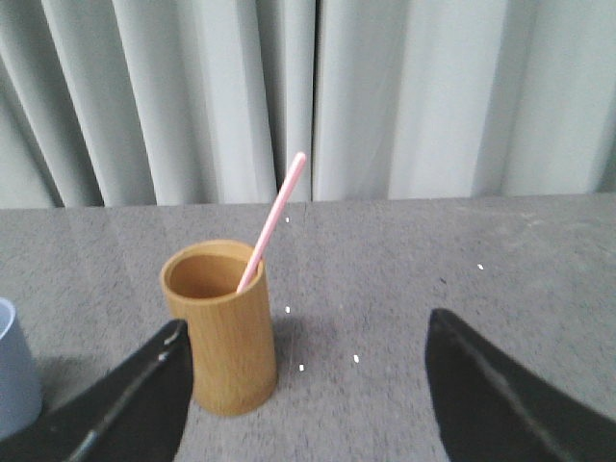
Question: What's the straight distance from the point at (370, 109) over to the point at (157, 447)? Give it in centimetres. A rough figure will do.
Answer: 62 cm

Question: For this image, determine the depth of the point at (17, 72). Give it in centimetres. A rough figure will do.
Answer: 63 cm

Question: If I'm looking through this camera, how far away is the point at (157, 447)? Give it in centimetres. A rough figure will do.
Answer: 9 cm

Question: Give me the range from the camera to the point at (21, 189). Give it in centimetres. A rough figure will do.
Answer: 72 cm

